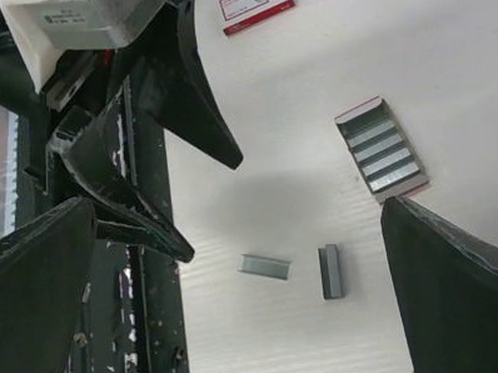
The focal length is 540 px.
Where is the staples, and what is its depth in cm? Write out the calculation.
Position in the image: (330, 270)
Opposite edges: (328, 244), (333, 299)
Span in the image = √((333 − 328)² + (299 − 244)²) = 55 px
Physical span ≈ 3.7 cm
Depth = focal length × physical span / span in the image = 540 × 3.7 / 55 = 36.3 cm
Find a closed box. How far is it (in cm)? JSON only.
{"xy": [257, 3], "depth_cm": 48.2}
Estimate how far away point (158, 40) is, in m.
0.287
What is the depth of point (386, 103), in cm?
41.0
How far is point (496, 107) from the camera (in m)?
0.387
